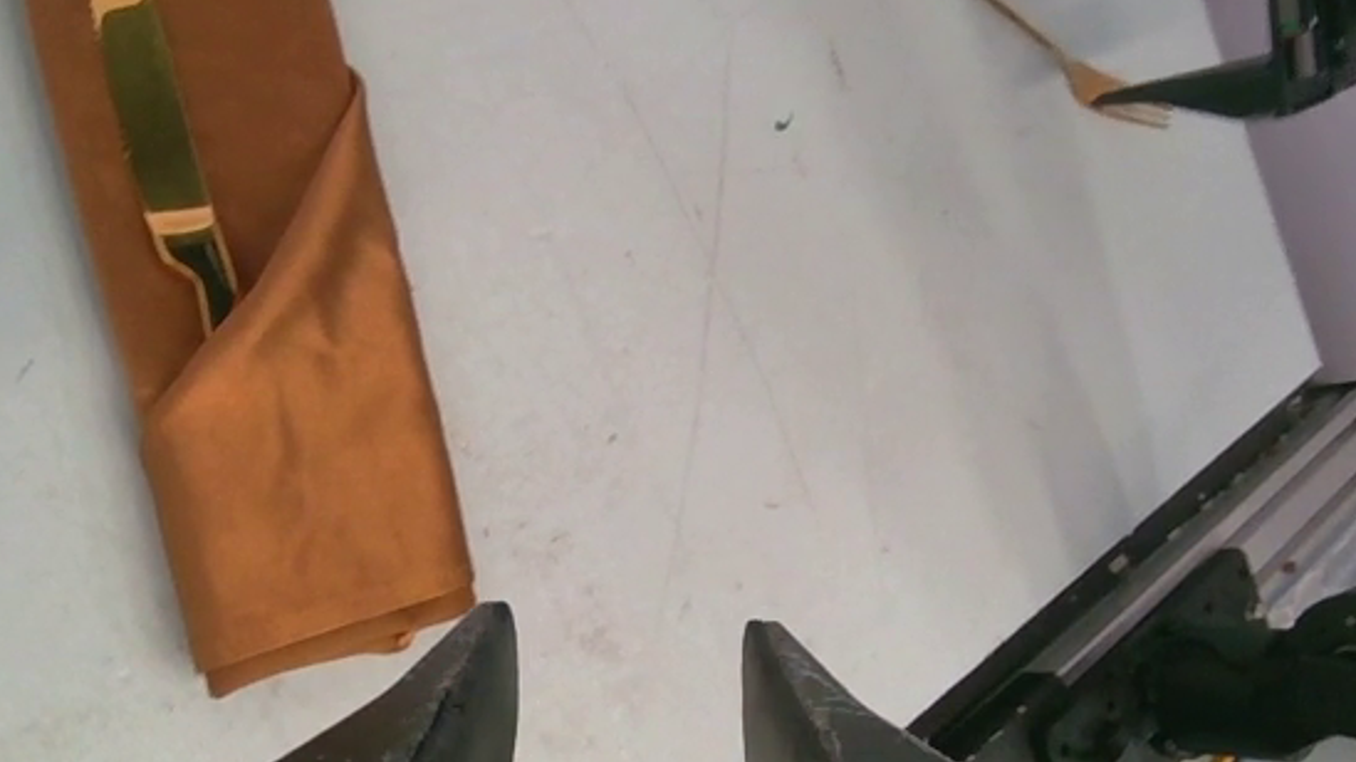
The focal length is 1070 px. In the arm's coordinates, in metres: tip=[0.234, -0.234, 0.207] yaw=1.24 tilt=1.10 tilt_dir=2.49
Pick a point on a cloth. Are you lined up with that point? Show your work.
Cloth: at (298, 461)
Where the gripper would land if lowered vertically: (297, 645)
Offset right in the image ≈ -0.001 m
Offset up in the image ≈ 0.052 m
Image right, in the arm's axes = (cos(yaw), sin(yaw)) = (cos(1.24), sin(1.24)) = (0.325, 0.946)
Image up, in the arm's axes = (-sin(yaw), cos(yaw)) = (-0.946, 0.325)
Move = offset right * image right + offset up * image up = -0.001 * (0.325, 0.946) + 0.052 * (-0.946, 0.325) = (-0.050, 0.016) m
New position = tip + move = (0.234, -0.234) + (-0.050, 0.016) = (0.184, -0.218) m
Distance to move = sqrt((-0.050)^2 + 0.016^2) = 0.052 m
Lined up (within 0.02 m)? 0.052 >= 0.02, so no
